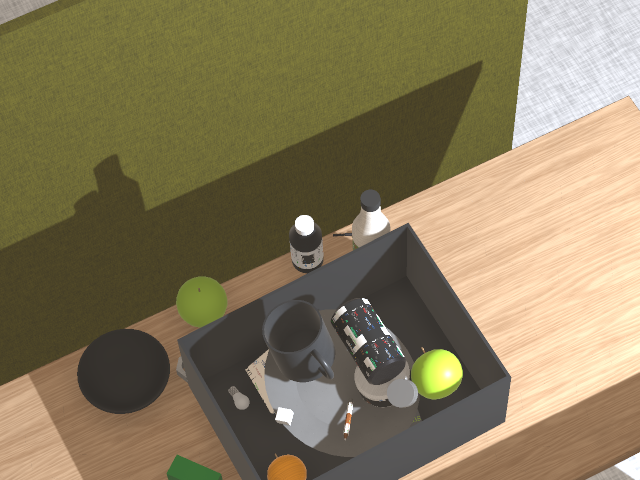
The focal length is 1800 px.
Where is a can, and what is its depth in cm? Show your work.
Location: (368, 341)
Edges: (344, 303), (391, 378)
Apparent size = √((391 − 344)² + (378 − 303)²) = 89 px
Real size ≈ 13.3 cm
Distance = focal length × real size ÷ apparent size = 1800 × 13.3 ÷ 89 = 269.0 cm
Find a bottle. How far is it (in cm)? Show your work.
Location: (306, 244)
Edges: (290, 245), (322, 242)
Apparent size = √((322 − 290)² + (245 − 242)²) = 32 px
Real size ≈ 5.2 cm
Distance = focal length × real size ÷ apparent size = 1800 × 5.2 ÷ 32 = 292.5 cm
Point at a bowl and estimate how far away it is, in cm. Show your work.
Location: (123, 371)
Edges: (77, 371), (169, 371)
Apparent size = 169 − 77 = 92 px
Real size ≈ 14.5 cm
Distance = focal length × real size ÷ apparent size = 1800 × 14.5 ÷ 92 = 283.7 cm
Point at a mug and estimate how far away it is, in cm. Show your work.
Location: (299, 341)
Edges: (281, 303), (315, 379)
Apparent size = √((315 − 281)² + (379 − 303)²) = 83 px
Real size ≈ 12.4 cm
Distance = focal length × real size ÷ apparent size = 1800 × 12.4 ÷ 83 = 268.9 cm
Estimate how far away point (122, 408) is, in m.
2.805
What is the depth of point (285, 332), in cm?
272.0
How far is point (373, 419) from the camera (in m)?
2.723
